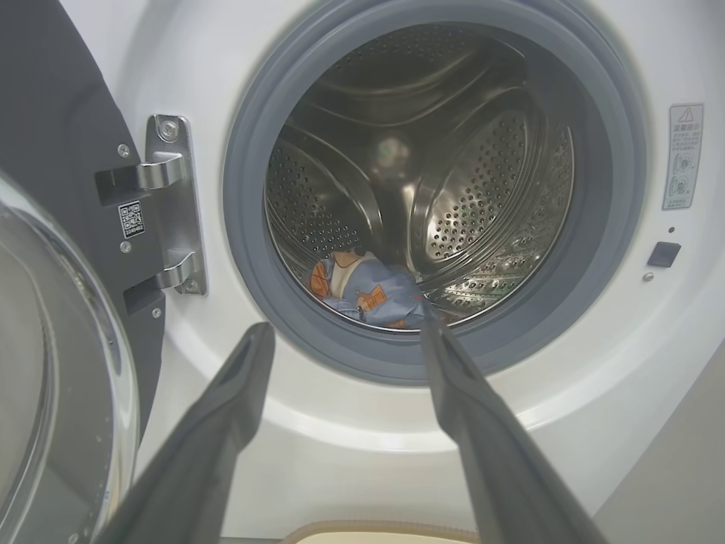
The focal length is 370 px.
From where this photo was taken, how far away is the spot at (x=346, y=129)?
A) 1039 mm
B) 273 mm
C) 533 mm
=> C
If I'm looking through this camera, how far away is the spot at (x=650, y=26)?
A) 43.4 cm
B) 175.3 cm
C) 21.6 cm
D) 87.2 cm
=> C
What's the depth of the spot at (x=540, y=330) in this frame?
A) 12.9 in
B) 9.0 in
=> A
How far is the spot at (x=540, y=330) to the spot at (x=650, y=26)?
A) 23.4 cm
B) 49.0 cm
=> A
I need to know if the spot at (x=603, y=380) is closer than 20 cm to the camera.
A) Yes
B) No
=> B
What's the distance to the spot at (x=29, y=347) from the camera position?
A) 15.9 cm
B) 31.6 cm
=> A
